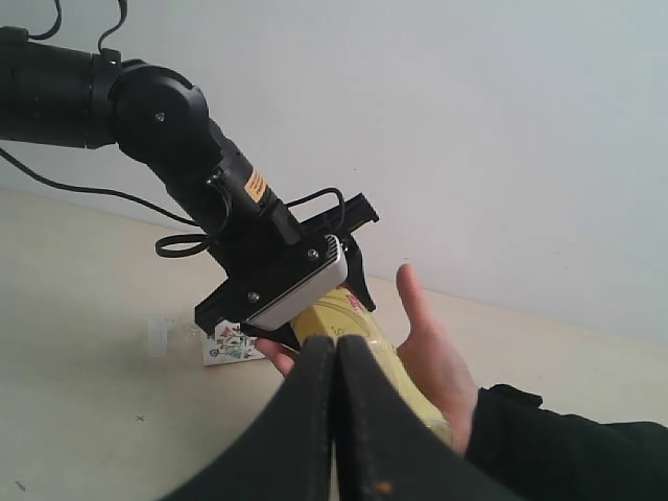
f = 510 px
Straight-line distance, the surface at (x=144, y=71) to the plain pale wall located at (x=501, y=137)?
18.9 in

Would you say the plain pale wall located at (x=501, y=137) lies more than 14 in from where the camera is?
yes

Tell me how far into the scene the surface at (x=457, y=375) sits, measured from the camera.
13.4 in

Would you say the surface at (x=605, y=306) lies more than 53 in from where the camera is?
no

